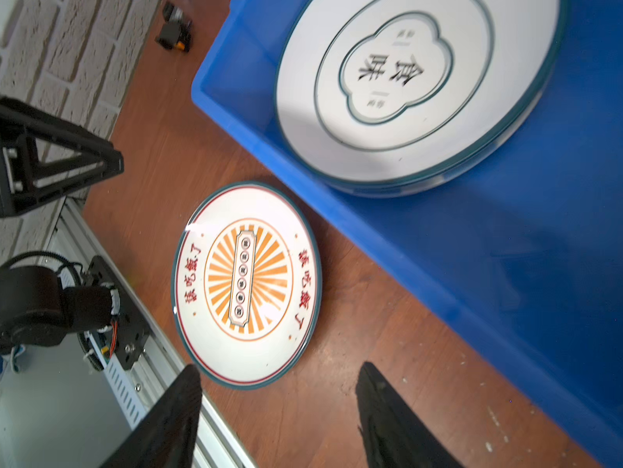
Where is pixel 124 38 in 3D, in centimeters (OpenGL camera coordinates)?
(-38.4, 37.6, -48.3)

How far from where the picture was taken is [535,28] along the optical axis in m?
0.18

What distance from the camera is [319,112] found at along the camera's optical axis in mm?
248

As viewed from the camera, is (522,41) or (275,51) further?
(275,51)

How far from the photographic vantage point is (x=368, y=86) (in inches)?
9.14

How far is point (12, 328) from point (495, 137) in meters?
0.49

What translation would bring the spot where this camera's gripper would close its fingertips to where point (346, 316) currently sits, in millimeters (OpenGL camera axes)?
(42, -21, -146)

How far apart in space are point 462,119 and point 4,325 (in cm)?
48.1

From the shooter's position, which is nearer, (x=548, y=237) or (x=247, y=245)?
(x=548, y=237)

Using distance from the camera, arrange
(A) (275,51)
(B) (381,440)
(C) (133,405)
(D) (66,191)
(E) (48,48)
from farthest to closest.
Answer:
(E) (48,48) > (C) (133,405) > (A) (275,51) > (D) (66,191) > (B) (381,440)

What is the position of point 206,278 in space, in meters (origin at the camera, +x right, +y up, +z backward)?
(-0.130, -0.051, -0.306)

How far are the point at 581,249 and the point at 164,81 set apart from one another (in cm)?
53.3

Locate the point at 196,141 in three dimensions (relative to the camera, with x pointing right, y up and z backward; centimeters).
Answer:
(-16.7, 12.4, -35.6)

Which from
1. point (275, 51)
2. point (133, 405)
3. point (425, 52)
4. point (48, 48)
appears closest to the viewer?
point (425, 52)

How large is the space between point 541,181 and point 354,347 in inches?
6.86

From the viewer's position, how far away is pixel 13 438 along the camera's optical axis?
48.0 cm

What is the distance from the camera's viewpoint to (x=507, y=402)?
0.19m

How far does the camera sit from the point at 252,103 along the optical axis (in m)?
0.27

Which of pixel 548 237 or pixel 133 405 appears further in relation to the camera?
pixel 133 405

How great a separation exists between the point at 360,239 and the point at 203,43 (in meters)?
0.41

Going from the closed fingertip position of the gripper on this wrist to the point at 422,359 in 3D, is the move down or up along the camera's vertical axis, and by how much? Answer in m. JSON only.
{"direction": "down", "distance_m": 0.041}

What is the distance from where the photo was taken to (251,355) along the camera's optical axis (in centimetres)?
26.3

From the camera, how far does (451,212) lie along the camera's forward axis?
214 millimetres

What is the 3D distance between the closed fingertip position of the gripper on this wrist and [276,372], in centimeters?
16.2

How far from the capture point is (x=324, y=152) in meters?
0.23

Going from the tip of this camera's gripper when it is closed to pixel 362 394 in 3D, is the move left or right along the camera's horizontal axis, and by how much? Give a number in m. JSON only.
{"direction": "right", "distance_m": 0.030}

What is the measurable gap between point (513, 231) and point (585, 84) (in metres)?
0.10
